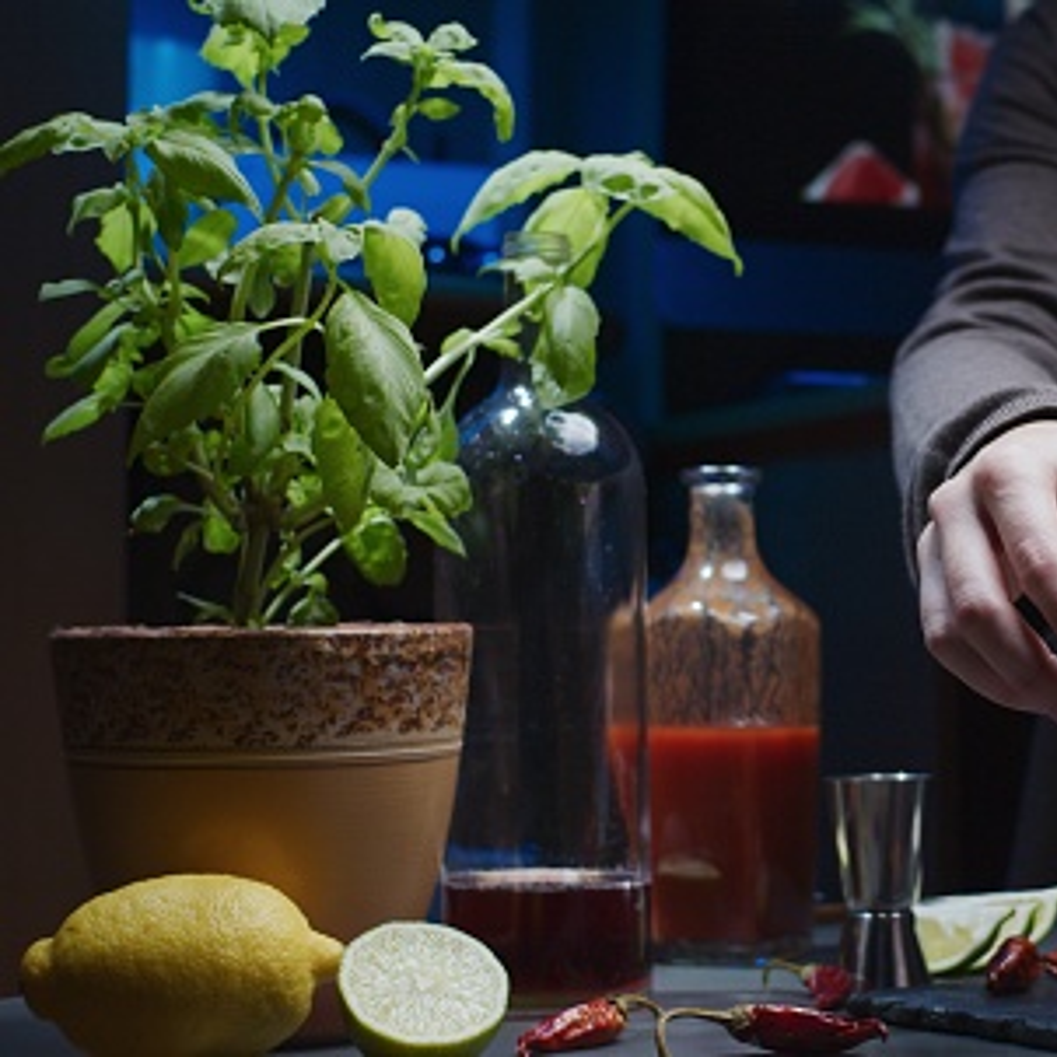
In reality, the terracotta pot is 0.14 metres wide.
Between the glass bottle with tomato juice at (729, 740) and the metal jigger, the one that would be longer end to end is the glass bottle with tomato juice.
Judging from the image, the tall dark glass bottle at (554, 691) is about 0.30 metres long.
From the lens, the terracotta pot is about 1.44 metres away.
